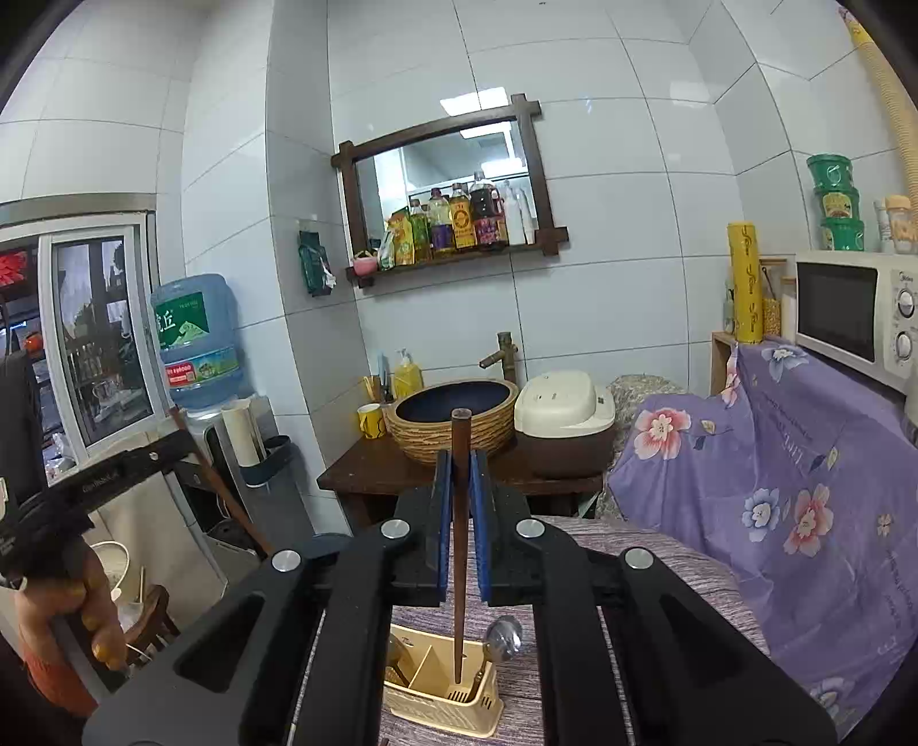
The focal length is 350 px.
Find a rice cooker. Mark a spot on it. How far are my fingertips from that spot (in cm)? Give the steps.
Where the fingertips would meet: pixel (462, 467), depth ≈ 12.9 cm
Rice cooker: pixel (563, 414), depth ≈ 70.4 cm
Forward = object depth - fingertip depth = 70.4 - 12.9 = 57.5 cm
Right of the fingertips ≈ 21.2 cm
Down from the fingertips ≈ 5.4 cm
Distance = √(forward² + right² + down²) = √(57.5² + 21.2² + 5.4²) = 61.5 cm
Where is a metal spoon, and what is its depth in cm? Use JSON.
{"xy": [504, 637], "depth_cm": 23.7}
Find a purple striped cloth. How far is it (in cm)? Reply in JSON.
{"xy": [685, 566], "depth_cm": 40.0}
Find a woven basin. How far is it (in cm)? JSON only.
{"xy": [426, 436], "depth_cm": 85.0}
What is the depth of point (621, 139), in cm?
89.4
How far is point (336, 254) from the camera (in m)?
1.155
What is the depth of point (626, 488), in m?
0.700
